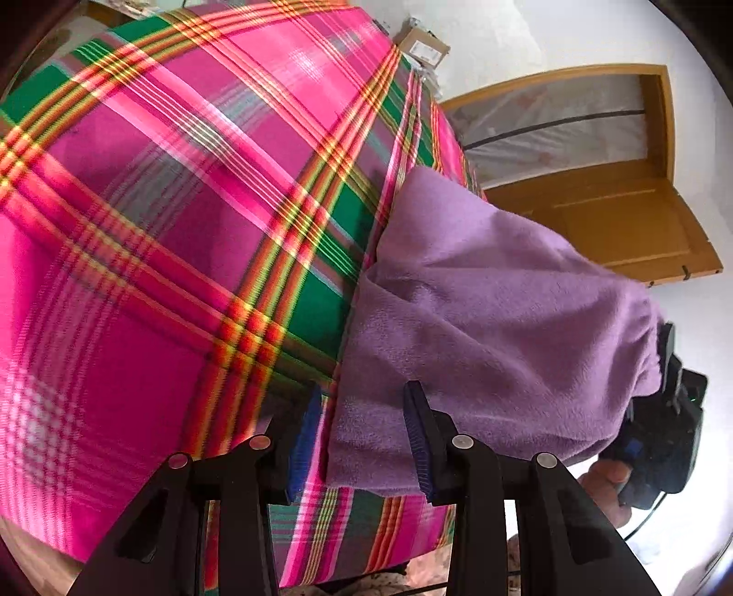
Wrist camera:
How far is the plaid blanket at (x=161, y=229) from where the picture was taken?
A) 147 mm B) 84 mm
B) 84 mm

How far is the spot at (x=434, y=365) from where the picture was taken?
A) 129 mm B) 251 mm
A) 129 mm

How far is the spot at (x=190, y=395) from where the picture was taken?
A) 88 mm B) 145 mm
A) 88 mm

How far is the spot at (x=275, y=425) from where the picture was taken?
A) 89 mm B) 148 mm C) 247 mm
A) 89 mm

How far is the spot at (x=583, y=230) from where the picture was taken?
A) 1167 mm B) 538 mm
A) 1167 mm

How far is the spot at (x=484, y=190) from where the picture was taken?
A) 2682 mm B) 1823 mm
B) 1823 mm

